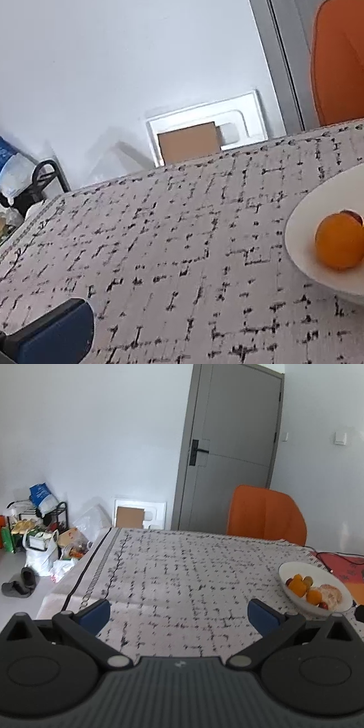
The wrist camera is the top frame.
farther from camera (the patterned tablecloth at <207, 279> vs point <352, 269>) = The patterned tablecloth at <207, 279>
sensor-to-point <60, 252> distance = 56 cm
point <313, 136> depth value = 63 cm
depth at point <86, 328> = 13 cm
point <356, 244> distance from viewpoint = 32 cm
point <36, 65> behind point <358, 14> (depth) = 118 cm
